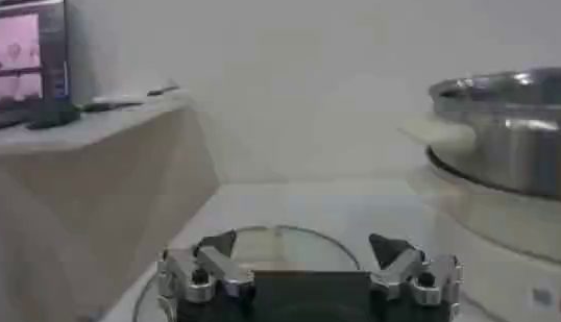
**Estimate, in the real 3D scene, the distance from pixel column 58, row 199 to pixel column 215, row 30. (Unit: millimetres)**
639

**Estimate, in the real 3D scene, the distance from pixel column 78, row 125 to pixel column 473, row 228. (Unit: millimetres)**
583

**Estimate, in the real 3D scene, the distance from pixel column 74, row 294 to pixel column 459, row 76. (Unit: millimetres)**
1167

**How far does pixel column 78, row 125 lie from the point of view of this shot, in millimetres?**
565

